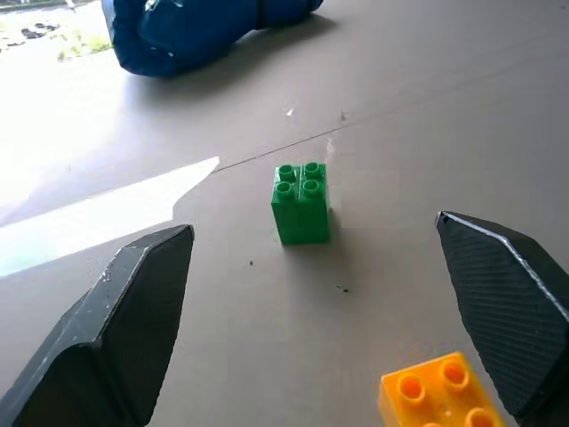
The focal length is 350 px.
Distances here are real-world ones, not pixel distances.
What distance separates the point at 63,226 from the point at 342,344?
239mm

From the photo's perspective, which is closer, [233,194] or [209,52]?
[233,194]

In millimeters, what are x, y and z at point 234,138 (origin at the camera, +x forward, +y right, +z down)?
(324, -47, -71)

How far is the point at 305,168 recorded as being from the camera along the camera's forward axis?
20.6cm

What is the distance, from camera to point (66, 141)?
38.2 cm

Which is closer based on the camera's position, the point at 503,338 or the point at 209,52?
the point at 503,338

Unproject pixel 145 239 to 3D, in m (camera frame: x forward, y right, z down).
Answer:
(0.086, -0.034, 0.006)

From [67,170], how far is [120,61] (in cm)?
17.6

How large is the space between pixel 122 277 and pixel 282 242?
0.511 ft

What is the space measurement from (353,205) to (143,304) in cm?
18.5

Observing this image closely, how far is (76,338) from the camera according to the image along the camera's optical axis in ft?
0.188

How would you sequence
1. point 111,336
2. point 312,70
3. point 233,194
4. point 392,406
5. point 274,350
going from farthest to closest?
point 312,70, point 233,194, point 274,350, point 392,406, point 111,336

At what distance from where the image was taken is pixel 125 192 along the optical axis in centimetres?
29.5

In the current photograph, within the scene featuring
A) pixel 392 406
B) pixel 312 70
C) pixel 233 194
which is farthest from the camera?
pixel 312 70

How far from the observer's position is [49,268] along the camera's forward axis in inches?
9.73

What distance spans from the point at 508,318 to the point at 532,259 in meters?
0.013

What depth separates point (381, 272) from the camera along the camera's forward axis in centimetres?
19.6

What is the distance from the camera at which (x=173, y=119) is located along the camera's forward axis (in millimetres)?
370

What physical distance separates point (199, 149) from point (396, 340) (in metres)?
0.235

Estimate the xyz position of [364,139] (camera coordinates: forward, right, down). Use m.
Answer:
(0.288, 0.065, -0.062)

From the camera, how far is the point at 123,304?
63 millimetres

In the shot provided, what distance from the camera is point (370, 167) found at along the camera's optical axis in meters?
0.261

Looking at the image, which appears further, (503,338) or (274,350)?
(274,350)
